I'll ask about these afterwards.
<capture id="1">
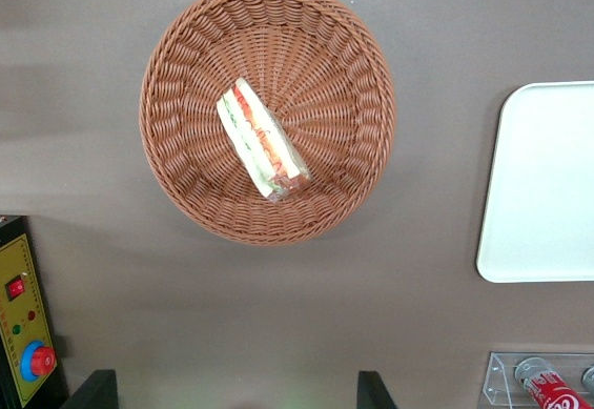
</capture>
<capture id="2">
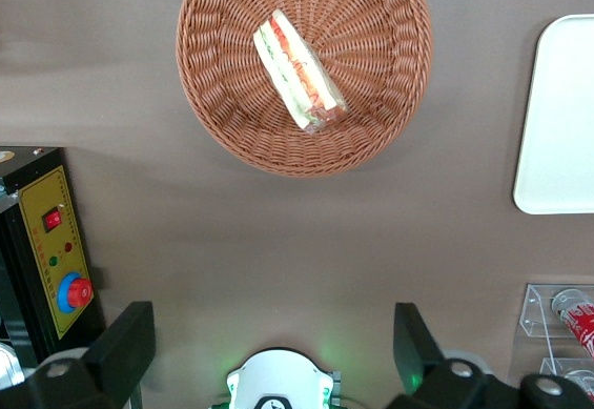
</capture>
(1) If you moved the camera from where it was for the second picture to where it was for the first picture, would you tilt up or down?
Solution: Up
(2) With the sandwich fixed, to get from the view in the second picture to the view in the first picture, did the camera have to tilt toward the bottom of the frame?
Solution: No
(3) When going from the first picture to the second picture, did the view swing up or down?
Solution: Down
